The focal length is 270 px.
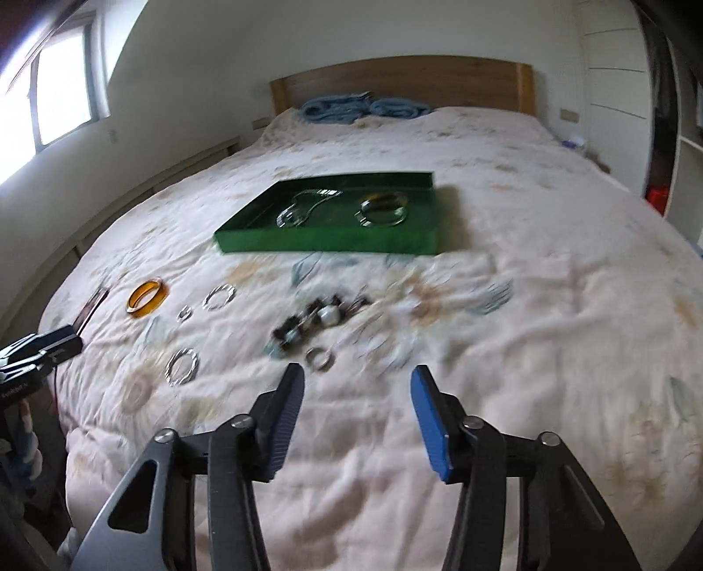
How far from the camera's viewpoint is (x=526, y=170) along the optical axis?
0.501 metres

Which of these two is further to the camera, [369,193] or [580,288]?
[369,193]

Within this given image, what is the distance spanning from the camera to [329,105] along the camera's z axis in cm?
129.1

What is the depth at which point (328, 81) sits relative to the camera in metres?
1.424

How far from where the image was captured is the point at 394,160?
611 millimetres

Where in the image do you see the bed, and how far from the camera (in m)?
(549, 281), 0.222 m

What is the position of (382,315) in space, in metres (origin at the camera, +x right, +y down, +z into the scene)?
(0.021, 0.014, 0.227)

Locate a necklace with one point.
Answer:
[303,207]

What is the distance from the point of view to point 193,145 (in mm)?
1451

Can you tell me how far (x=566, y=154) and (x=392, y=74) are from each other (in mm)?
1257

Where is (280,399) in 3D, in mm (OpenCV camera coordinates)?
(-27, 35, 87)

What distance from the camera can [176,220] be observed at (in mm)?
557

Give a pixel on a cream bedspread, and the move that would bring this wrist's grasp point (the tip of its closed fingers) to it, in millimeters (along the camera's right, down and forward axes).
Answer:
(527,272), offset (172, -63, 107)

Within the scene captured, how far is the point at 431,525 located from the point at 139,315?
1.318 ft

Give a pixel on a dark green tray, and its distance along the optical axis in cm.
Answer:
(334,240), 31.0 cm

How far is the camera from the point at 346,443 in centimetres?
15.2

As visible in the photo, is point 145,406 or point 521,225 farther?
point 521,225

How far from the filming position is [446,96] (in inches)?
52.04

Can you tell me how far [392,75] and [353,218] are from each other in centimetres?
166.5

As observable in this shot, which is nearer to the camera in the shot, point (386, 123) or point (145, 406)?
point (145, 406)

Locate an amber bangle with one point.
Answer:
(147, 297)

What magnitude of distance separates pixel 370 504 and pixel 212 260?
0.362m

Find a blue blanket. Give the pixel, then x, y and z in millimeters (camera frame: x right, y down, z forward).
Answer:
(365, 108), at (42, -1083, 1259)
